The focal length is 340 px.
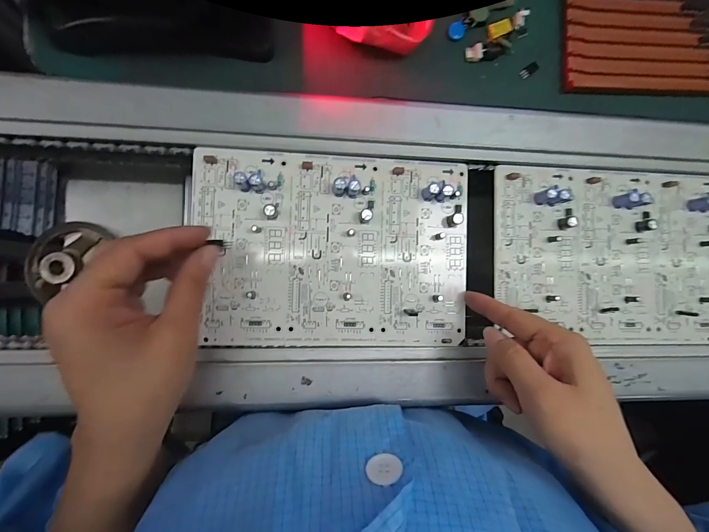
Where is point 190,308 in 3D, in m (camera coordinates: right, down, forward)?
(-0.095, 0.025, 0.198)

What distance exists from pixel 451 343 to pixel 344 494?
0.515 ft

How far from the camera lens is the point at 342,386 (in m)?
0.27

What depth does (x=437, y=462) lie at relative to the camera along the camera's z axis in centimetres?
20.1

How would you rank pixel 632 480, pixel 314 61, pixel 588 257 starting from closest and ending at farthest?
pixel 632 480
pixel 314 61
pixel 588 257

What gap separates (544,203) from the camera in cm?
30.2

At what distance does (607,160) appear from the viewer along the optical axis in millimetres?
302

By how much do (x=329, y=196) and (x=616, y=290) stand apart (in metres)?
0.27

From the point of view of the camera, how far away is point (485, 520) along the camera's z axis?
17.1 cm

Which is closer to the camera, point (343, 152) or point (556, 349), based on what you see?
point (556, 349)

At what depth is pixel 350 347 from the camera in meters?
0.28

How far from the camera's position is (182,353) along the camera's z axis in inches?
7.47

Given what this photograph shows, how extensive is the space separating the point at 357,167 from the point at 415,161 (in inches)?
1.98

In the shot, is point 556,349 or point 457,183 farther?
point 457,183

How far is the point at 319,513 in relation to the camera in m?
0.17

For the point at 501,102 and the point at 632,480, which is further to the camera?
the point at 501,102

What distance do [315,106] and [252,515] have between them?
28.0cm

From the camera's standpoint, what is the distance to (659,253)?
12.41 inches

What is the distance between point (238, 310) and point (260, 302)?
0.71 inches

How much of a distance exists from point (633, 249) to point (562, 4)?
225 millimetres

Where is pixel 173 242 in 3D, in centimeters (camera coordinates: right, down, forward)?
(-10.3, -1.4, 19.5)

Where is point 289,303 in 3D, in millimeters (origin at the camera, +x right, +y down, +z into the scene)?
(-54, 31, 281)

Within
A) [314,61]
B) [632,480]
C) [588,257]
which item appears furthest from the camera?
[588,257]
